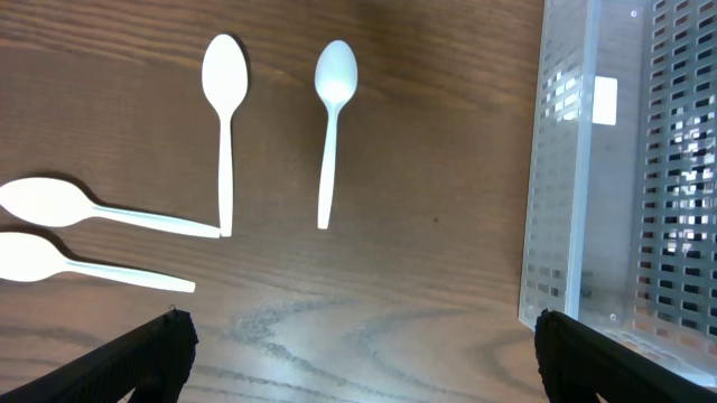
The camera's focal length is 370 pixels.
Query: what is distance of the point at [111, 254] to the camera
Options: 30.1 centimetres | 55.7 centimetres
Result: 30.1 centimetres
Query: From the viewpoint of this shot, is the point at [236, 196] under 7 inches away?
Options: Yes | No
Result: No
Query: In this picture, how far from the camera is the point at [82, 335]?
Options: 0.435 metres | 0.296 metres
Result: 0.296 metres
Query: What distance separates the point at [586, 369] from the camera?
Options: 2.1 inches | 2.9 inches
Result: 2.9 inches
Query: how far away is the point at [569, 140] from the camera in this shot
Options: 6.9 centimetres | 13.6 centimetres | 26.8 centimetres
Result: 26.8 centimetres
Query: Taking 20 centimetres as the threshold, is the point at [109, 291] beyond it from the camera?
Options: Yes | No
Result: Yes
